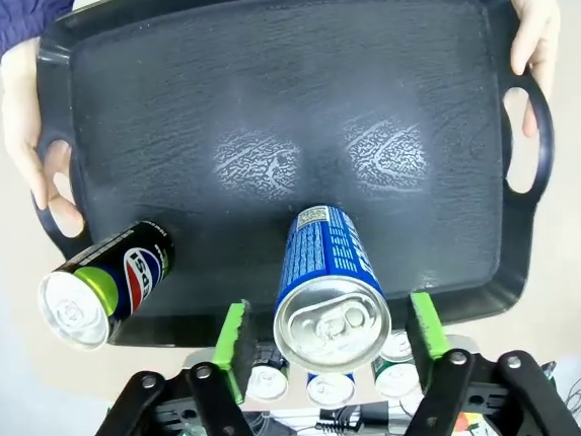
<question>Range to point [17, 414]?</question>
<answer>128.8 cm</answer>
<question>please estimate depth for point [60, 419]</question>
<answer>127.2 cm</answer>
<question>Quick check: how far is point [565, 330] from point [26, 137]?</question>
<answer>76.4 cm</answer>
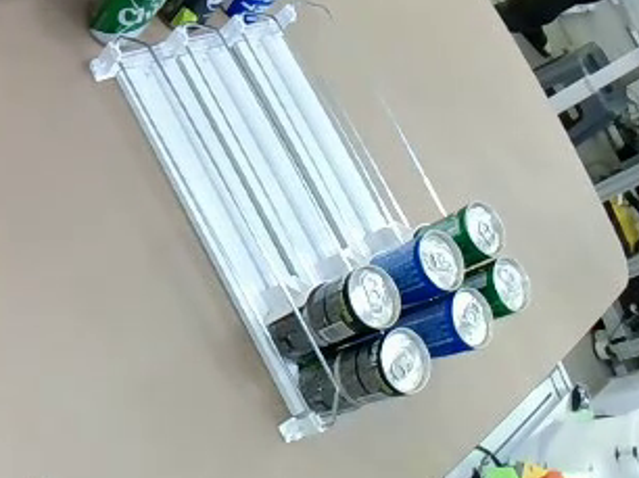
<question>Range to the rack at [249, 128]?</question>
<answer>73.3 cm</answer>
<question>please estimate depth for point [264, 408]</question>
<answer>64.0 cm</answer>
<question>Quick check: how far is the rack at [249, 128] from point [17, 128]?</question>
<answer>23.2 cm</answer>
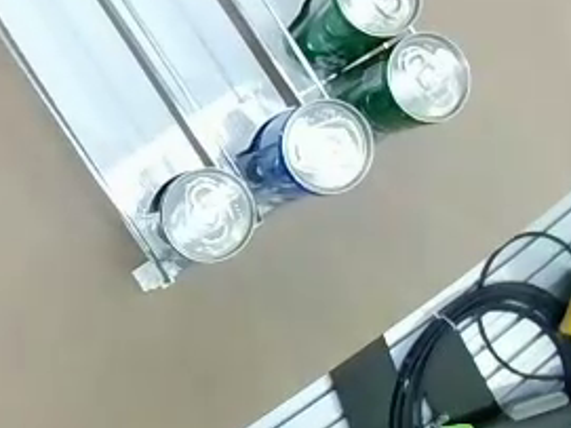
<question>Range to point [329, 273]?</question>
<answer>56.4 cm</answer>
<question>please estimate depth for point [87, 55]</question>
<answer>51.5 cm</answer>
<question>Quick check: how far is point [24, 270] from point [329, 273]?</question>
<answer>22.3 cm</answer>
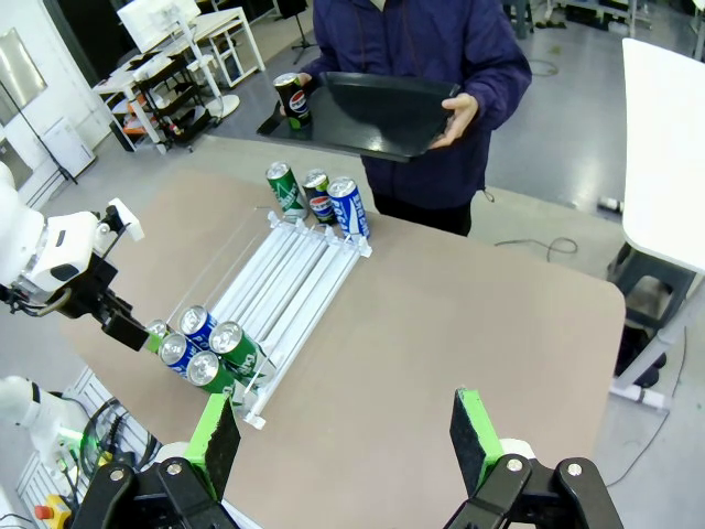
<question>Range to the person at [419, 45]?</question>
<answer>59.2 cm</answer>
<question>please estimate depth for point [639, 511]</question>
<answer>90.4 cm</answer>
<question>Quick check: how far is the person at [419, 45] from point [639, 511]?</question>
<answer>147.9 cm</answer>
